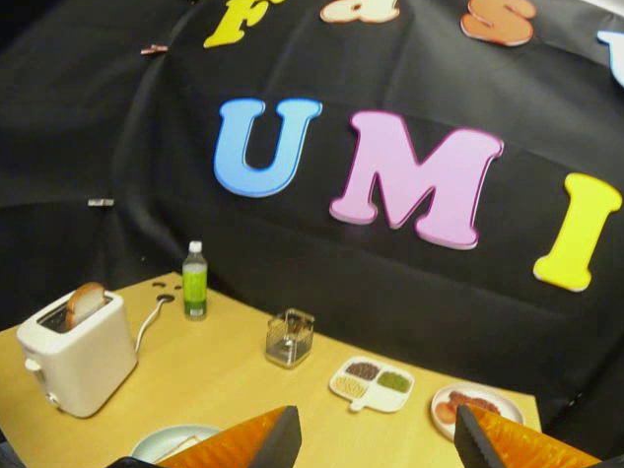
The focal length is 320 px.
<question>the depth at the white divided dish at column 372, row 382 (m)?</question>
<answer>0.558 meters</answer>
<question>Determine the distance from the table at column 219, row 374 to the green bottle at column 195, row 280. Measure in m.</question>
<answer>0.281 meters</answer>
<question>The spot at column 565, row 242 and the green bottle at column 195, row 280: how much farther off is the second one (m)?</question>
<answer>0.201 meters</answer>
<question>Need depth of the table at column 219, row 374 from the camera. Measure in m.</question>
<answer>0.557 meters</answer>
<question>Which one's further back, the spot at column 391, row 165 or the pale round plate at column 172, row 443?</question>
<answer>the spot at column 391, row 165</answer>
<question>Do you think the spot at column 107, row 252 or the spot at column 201, row 404 is closer to the camera?</question>
<answer>the spot at column 201, row 404</answer>
<question>I'd like to know the distance between the pale round plate at column 172, row 443 and the white divided dish at column 372, row 382. Measure in m.</question>
<answer>0.400 meters</answer>
